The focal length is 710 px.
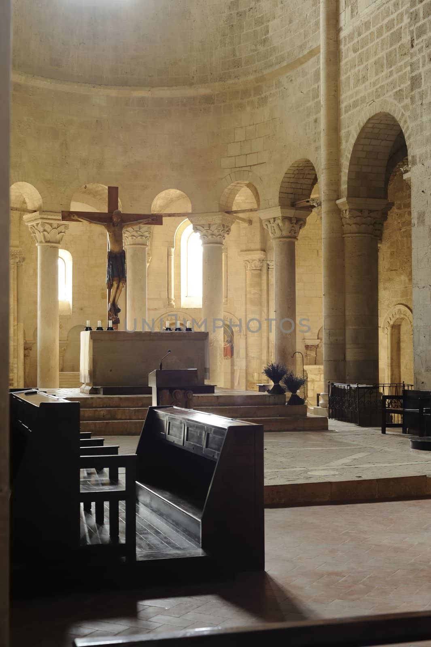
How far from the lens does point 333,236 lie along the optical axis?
1576 cm

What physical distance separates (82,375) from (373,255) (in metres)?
6.83

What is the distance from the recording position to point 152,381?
35.5 feet

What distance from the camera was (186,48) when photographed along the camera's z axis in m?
19.4

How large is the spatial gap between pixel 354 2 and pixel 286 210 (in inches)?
201

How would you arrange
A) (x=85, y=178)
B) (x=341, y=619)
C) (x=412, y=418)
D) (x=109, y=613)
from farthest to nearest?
1. (x=85, y=178)
2. (x=412, y=418)
3. (x=109, y=613)
4. (x=341, y=619)

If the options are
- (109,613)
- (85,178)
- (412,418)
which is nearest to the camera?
(109,613)

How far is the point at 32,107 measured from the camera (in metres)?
18.6

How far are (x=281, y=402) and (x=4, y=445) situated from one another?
446 inches

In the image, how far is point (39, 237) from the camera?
1870 centimetres

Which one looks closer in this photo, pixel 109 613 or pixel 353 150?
pixel 109 613

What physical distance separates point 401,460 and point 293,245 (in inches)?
405

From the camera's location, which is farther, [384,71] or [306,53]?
[306,53]

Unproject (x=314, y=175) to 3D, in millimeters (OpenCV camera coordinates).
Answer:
(2546, -3798, 18219)

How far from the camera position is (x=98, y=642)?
1.61m

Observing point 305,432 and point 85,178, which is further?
point 85,178

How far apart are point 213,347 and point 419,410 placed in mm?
8545

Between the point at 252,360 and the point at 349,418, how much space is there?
980 cm

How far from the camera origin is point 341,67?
15.5 metres

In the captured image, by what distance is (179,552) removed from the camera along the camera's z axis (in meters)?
4.54

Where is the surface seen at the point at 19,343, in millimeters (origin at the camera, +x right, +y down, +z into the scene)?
(-6405, 641, 23156)

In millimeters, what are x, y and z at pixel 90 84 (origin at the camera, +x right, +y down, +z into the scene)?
(-3365, -6463, 19156)

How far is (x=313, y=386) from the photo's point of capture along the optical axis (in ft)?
77.7
